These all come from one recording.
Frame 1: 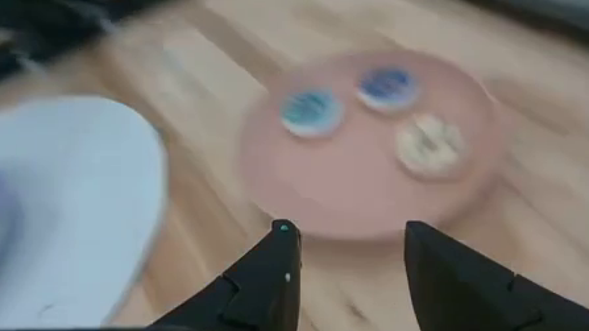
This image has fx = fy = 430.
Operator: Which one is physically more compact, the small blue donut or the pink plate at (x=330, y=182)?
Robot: The small blue donut
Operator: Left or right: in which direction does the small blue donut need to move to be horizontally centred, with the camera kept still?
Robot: Left
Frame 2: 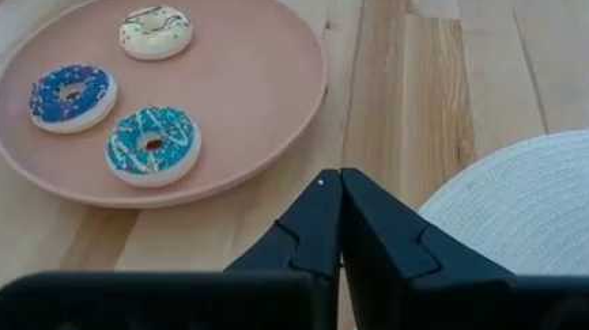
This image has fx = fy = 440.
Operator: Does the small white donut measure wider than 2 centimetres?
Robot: Yes
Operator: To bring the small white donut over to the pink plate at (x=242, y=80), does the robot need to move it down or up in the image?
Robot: Down
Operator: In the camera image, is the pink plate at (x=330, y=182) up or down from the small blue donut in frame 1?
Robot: Down
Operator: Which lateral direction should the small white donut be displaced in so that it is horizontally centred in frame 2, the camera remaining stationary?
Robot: Right
